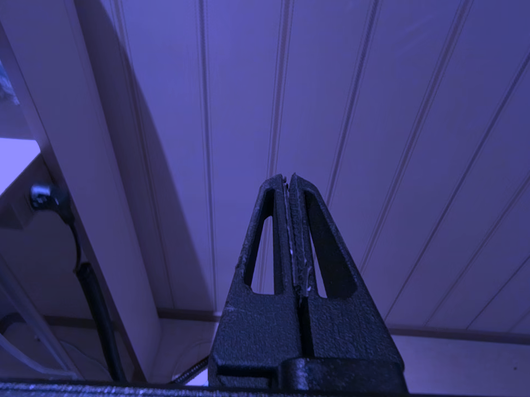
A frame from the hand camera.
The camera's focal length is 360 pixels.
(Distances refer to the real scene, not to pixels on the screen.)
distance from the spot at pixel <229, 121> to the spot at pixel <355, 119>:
21 centimetres
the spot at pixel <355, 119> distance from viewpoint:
57 centimetres
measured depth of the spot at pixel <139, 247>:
78 centimetres
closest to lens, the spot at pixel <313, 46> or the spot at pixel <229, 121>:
the spot at pixel <313, 46>
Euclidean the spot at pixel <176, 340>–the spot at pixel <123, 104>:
70 centimetres
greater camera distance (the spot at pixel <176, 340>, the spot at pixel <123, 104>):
the spot at pixel <176, 340>
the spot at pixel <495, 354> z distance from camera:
100 centimetres
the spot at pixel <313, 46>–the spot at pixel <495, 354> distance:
100 centimetres
